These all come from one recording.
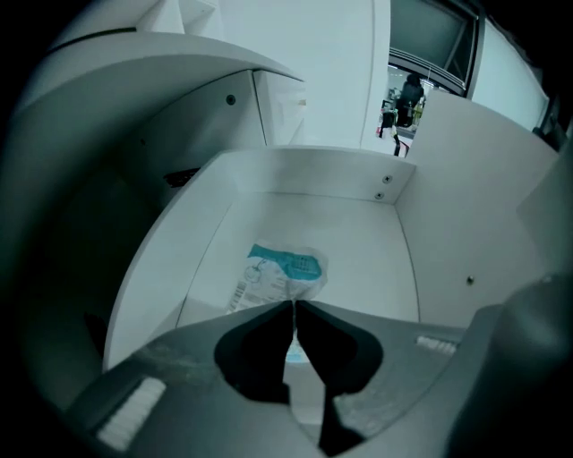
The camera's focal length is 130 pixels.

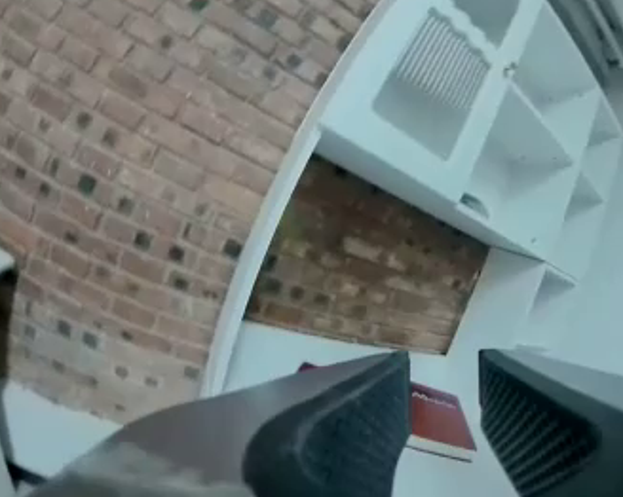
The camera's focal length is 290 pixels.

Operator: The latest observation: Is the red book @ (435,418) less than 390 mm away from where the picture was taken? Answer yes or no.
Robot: no
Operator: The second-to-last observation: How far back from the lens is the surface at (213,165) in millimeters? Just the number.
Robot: 158
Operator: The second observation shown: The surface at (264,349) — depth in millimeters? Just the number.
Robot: 713
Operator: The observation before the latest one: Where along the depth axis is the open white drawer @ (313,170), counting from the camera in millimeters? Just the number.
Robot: 181
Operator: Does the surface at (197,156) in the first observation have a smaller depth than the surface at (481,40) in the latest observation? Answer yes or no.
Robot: yes
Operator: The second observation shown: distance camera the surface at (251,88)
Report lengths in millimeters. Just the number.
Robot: 650
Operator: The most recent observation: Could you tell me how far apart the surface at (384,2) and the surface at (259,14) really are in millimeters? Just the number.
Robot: 308
